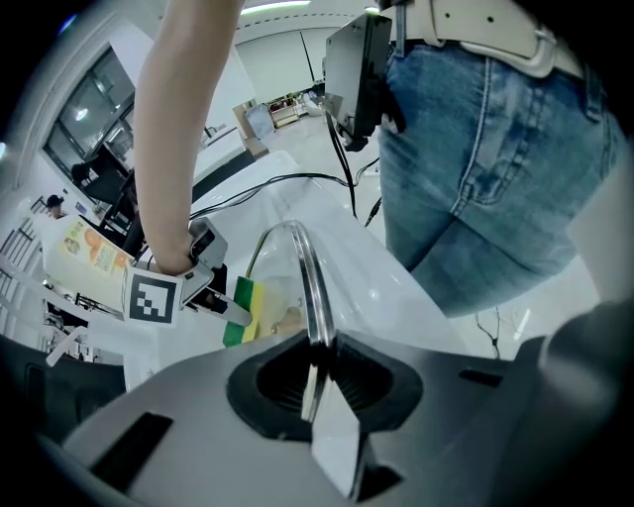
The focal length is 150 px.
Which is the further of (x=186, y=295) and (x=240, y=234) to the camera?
(x=240, y=234)

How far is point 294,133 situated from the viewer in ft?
7.513

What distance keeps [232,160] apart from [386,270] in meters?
0.717

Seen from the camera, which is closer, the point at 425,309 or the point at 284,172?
the point at 425,309

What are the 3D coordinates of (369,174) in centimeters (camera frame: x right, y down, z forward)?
(48.6, -76.4, 130.8)

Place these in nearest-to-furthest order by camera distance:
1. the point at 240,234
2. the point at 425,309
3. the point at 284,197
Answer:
the point at 425,309, the point at 284,197, the point at 240,234

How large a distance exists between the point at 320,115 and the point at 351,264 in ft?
12.654

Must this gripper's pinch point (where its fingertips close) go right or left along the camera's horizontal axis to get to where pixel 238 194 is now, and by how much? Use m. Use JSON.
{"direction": "left", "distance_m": 0.168}

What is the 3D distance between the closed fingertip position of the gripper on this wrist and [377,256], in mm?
82

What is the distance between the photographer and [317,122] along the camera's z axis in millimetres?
2344

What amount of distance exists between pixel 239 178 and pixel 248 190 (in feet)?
0.183

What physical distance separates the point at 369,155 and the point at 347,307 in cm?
180.7

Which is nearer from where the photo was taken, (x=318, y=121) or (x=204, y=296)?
(x=204, y=296)

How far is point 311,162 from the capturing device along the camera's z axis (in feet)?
5.331

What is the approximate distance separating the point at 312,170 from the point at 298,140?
43.17 inches

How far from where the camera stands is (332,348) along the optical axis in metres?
0.088

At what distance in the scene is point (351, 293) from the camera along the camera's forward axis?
0.144 m

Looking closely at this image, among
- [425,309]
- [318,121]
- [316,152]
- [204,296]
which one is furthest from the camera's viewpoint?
[318,121]

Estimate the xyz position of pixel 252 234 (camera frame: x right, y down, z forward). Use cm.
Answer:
(-14.6, -4.3, 31.2)

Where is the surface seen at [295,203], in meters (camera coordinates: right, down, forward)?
(-0.034, -0.074, 0.213)

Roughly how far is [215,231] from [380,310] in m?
0.230

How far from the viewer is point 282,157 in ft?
0.887

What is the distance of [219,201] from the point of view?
0.270 m

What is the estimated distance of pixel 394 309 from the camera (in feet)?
0.409

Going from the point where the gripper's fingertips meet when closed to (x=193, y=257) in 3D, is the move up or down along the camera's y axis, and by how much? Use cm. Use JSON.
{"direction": "up", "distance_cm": 4.8}

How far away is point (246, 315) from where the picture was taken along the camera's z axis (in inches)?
8.63

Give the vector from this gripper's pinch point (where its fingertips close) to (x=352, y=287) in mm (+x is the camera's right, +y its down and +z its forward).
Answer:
(25, -19, 35)
